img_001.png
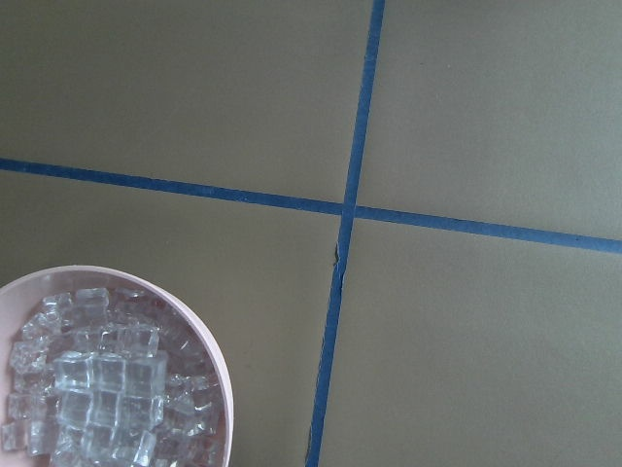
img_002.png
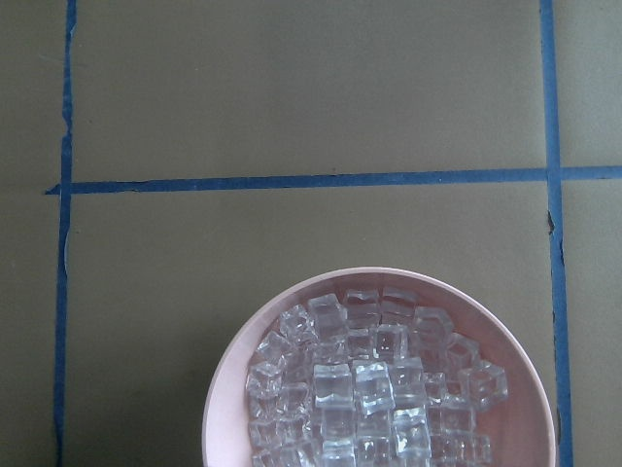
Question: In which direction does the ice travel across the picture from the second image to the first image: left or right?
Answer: Left

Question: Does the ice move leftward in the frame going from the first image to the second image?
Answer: No

